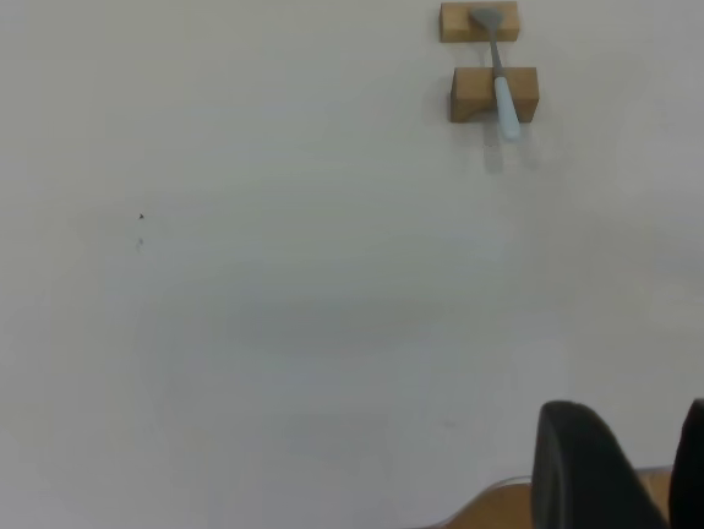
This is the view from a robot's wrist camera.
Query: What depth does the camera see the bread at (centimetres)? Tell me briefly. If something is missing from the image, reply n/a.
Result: n/a
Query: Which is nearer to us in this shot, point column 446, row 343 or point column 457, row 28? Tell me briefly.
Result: It looks like point column 446, row 343 is nearer.
